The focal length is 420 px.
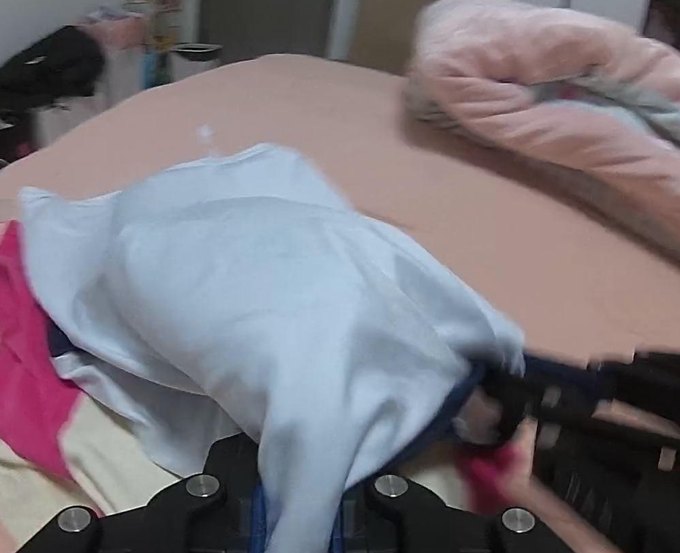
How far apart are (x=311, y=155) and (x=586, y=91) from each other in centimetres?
49.5

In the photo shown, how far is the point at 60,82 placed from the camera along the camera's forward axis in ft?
4.033

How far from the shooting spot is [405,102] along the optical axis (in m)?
0.871

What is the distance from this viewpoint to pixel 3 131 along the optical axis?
3.558 ft

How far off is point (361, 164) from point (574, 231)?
340mm

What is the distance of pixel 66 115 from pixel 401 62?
4.974 feet

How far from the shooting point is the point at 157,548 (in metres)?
0.058

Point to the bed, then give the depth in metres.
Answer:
[348, 115], 0.731 metres

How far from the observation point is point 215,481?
0.079 meters

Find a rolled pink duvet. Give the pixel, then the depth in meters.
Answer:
[586, 101], 0.583 meters

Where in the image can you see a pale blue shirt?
(246, 299)

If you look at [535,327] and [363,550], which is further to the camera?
[535,327]

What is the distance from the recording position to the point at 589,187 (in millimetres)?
656

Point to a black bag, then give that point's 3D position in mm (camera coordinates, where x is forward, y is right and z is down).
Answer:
(48,67), at (1166, -1082, -822)

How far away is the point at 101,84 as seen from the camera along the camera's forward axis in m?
1.487

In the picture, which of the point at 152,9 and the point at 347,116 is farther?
the point at 152,9

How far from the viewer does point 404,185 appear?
0.545m

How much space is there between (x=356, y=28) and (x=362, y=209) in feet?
5.824

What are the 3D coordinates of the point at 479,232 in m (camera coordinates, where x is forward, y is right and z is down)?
(0.489, 0.170, -0.053)

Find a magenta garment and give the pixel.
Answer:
[21, 374]

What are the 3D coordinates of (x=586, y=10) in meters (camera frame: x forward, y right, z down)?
(1.352, 1.136, -1.185)

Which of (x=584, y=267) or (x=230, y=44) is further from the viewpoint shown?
(x=230, y=44)

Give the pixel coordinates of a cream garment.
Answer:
[82,463]
